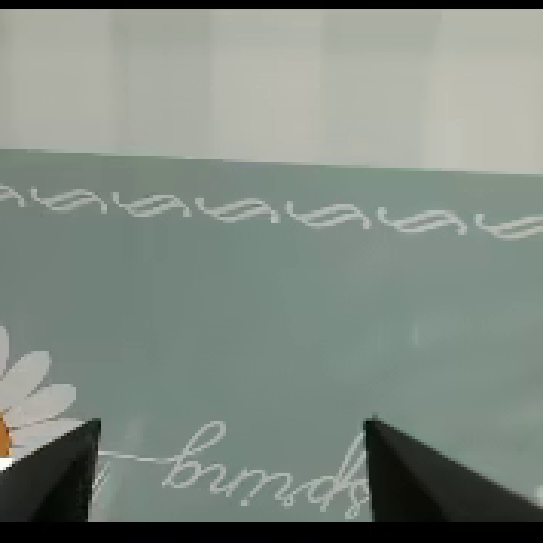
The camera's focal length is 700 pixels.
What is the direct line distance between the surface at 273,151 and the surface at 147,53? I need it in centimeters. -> 6.3 centimeters.
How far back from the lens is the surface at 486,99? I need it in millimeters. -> 269 millimeters.
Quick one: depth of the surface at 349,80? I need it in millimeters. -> 273 millimeters.
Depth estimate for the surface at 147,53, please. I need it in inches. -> 11.0 inches.
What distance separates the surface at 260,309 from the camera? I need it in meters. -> 0.305 meters.
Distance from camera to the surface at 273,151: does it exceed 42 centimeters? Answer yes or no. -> No.
